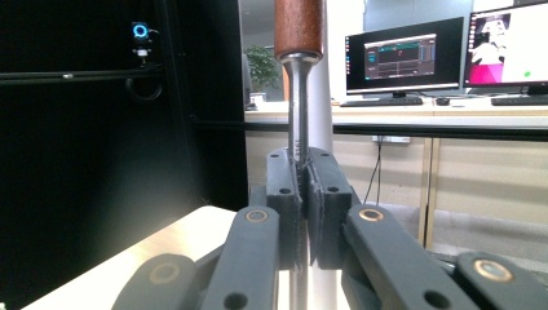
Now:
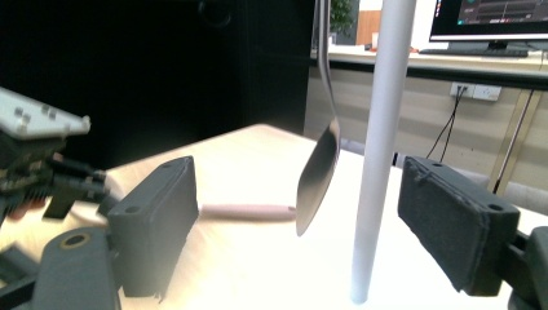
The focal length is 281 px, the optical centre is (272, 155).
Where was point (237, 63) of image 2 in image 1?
[172, 133]
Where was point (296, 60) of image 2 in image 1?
[232, 125]
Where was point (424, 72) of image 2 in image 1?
[348, 128]
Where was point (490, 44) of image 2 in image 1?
[393, 94]
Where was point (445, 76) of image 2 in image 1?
[364, 131]
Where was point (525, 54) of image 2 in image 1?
[420, 102]
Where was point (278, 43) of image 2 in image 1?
[212, 110]
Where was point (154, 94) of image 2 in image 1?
[83, 178]
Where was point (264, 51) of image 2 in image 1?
[199, 118]
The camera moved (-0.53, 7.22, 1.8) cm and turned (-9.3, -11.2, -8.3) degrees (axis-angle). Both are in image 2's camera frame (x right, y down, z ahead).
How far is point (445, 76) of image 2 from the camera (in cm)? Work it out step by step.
Match in image 1: (364, 131)
Lens distortion: small
Corrected for the turn = (364, 131) rotated by (9.3, 11.2, 8.3) degrees = (440, 99)
Parallax in y = 99 - 76 = 23 px
Pixels from centre = 99 - 155 = -56 px
Depth = (focal length * move down - pixels from centre * move ahead) / parallax = (281 * 7.22 - (-56) * 1.8) / 23 = (2028.82 - (-100.8)) / 23 = 2129.62 / 23 = 92.6 cm
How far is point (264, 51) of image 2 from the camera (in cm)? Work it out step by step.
Match in image 1: (199, 118)
Lens distortion: small
Corrected for the turn = (199, 118) rotated by (9.3, 11.2, 8.3) degrees = (263, 66)
Parallax in y = 66 - 51 = 15 px
Pixels from centre = 66 - 155 = -89 px
Depth = (focal length * move down - pixels from centre * move ahead) / parallax = (281 * 7.22 - (-89) * 1.8) / 15 = (2028.82 - (-160.2)) / 15 = 2189.02 / 15 = 145.9 cm
